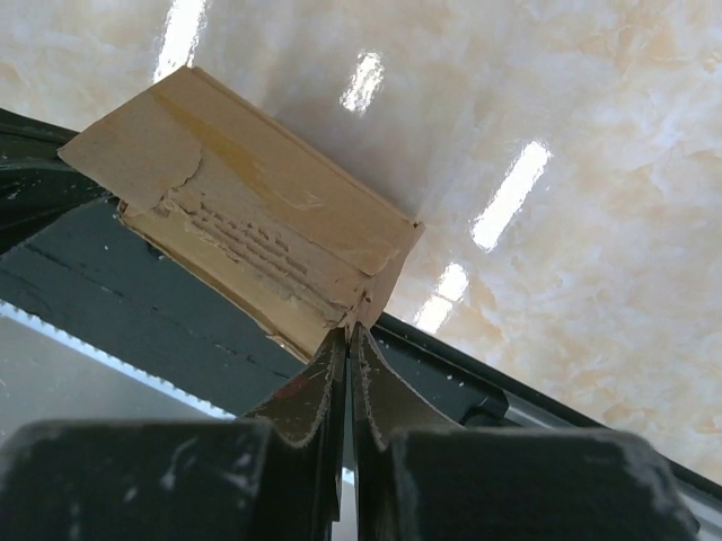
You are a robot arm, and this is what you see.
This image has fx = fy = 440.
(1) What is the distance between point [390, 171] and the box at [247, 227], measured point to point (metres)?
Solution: About 0.150m.
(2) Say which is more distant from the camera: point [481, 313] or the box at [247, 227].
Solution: Point [481, 313].
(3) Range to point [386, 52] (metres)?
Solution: About 0.244m.
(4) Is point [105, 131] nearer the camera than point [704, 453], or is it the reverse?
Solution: Point [105, 131].
